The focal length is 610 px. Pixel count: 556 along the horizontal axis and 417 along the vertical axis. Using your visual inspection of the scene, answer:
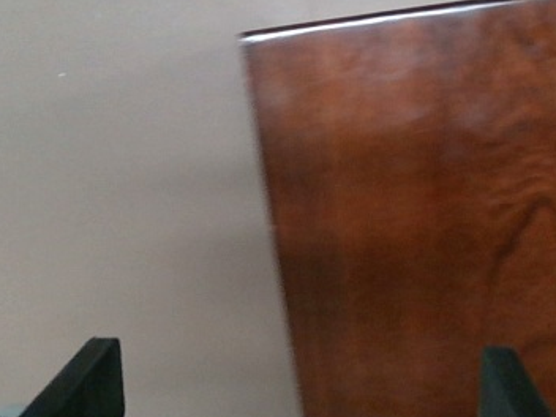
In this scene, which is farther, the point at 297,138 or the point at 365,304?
the point at 365,304

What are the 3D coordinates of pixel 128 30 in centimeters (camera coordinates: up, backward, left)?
(15.9, -54.1, 13.3)

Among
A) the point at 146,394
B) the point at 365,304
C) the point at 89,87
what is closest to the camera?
the point at 365,304

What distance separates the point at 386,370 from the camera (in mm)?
381

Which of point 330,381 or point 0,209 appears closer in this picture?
point 330,381

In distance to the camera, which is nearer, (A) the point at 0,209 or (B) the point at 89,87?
(B) the point at 89,87

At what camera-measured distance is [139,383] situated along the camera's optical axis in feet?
2.11

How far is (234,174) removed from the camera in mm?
570

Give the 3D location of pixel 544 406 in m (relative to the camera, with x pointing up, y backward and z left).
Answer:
(-0.039, -0.122, -0.053)

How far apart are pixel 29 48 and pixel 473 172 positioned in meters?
0.42

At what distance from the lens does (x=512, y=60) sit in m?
0.32

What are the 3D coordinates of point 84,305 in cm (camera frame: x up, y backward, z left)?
(-9.6, -62.3, 19.2)

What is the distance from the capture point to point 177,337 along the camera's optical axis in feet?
2.05

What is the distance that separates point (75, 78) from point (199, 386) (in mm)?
327

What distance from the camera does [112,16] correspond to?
0.54 metres

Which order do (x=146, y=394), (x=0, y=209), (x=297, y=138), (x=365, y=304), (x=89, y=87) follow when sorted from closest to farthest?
(x=297, y=138) < (x=365, y=304) < (x=89, y=87) < (x=0, y=209) < (x=146, y=394)

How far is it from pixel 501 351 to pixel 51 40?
1.694ft

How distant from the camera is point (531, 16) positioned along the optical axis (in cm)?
31.5

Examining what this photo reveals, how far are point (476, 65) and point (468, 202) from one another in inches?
3.06

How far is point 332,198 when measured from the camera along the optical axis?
0.35 m

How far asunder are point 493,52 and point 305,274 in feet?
0.54

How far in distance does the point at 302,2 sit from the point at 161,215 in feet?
0.78

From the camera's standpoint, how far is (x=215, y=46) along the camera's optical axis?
21.18 inches
